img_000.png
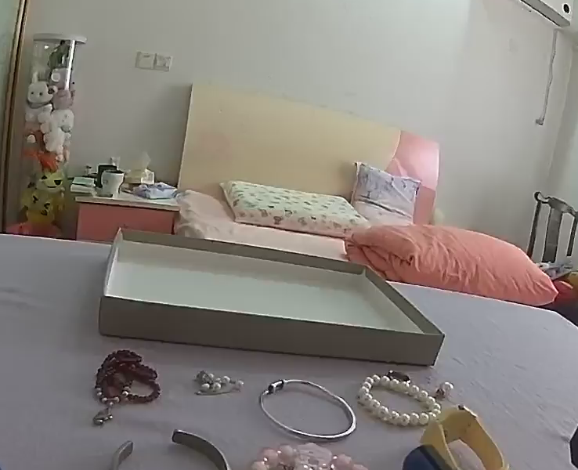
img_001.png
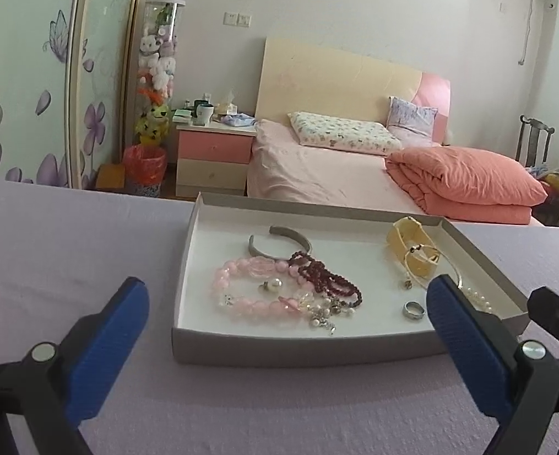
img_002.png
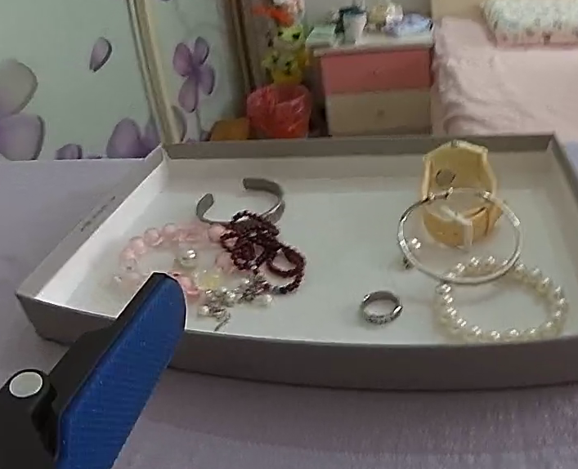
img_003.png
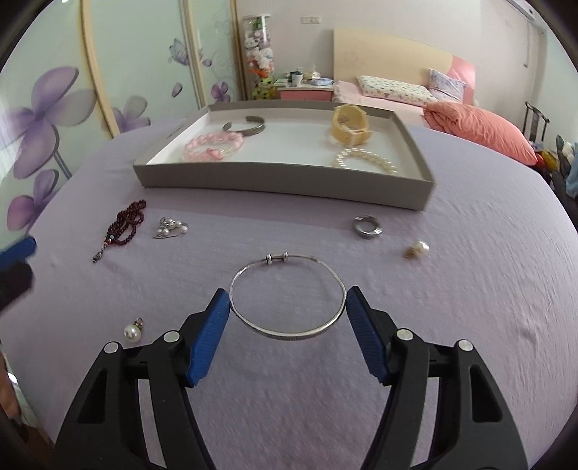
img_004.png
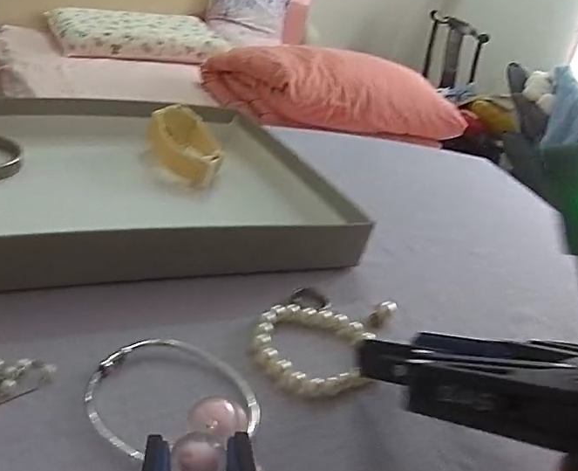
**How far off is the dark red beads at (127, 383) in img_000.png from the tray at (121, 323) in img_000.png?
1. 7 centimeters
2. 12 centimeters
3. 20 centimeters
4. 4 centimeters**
1

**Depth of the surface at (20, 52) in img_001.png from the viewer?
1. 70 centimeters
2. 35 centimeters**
1

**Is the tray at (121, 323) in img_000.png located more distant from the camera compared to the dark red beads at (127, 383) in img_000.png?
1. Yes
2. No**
1

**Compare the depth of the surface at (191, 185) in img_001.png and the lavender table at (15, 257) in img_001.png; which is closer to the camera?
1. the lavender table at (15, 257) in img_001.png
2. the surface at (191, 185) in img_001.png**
1

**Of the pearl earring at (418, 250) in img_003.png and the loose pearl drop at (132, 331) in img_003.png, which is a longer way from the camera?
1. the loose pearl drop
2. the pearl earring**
2

